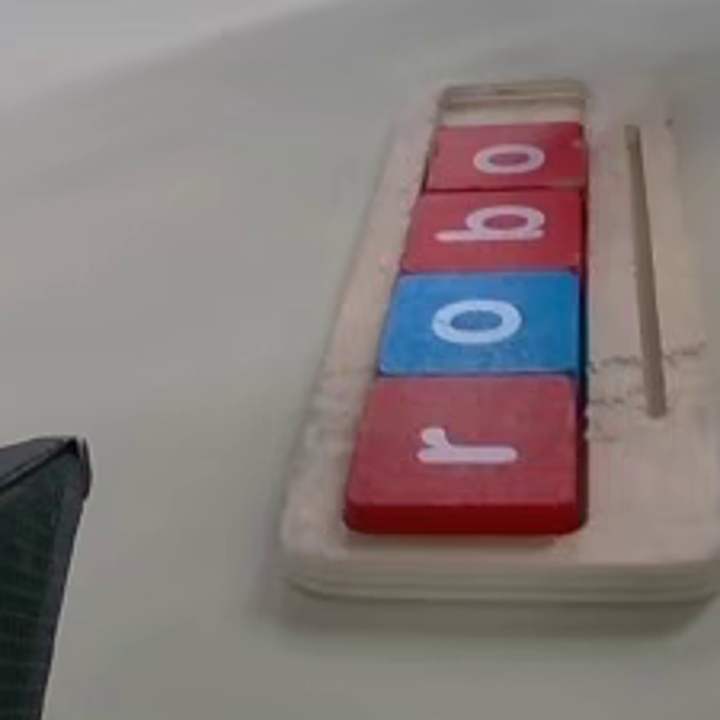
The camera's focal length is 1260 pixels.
- What gripper opening do I need for the red block @ (x=459, y=456)?
- 3.2 centimeters.
- Guess how far the red block @ (x=459, y=456) is from the lens.
- 17.6 centimeters.
